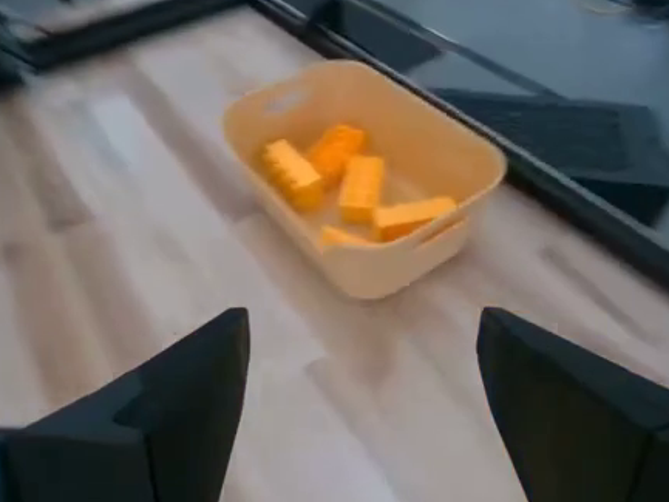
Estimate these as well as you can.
<question>For this image, determine the depth of point <414, 340>. Give it in cm.</question>
<answer>35.2 centimetres</answer>
<question>Need to know the nearer one: point <487, 340> or point <567, 221>.</question>
<answer>Point <487, 340></answer>
<question>Depth order question: does point <274, 150> come after point <271, 377> going away from the camera? Return a boolean.</question>
<answer>True</answer>
<question>Check whether point <529, 217> lies at a greater depth than point <581, 462>. Return a boolean.</question>
<answer>True</answer>
<question>Estimate, in the real 3D scene, the distance from point <529, 217> to point <274, 150>. Give it in cm.</question>
<answer>22.5 centimetres</answer>
<question>Give an estimate of the distance between point <487, 340> and point <271, 377>. Give it in cm.</question>
<answer>25.3 centimetres</answer>
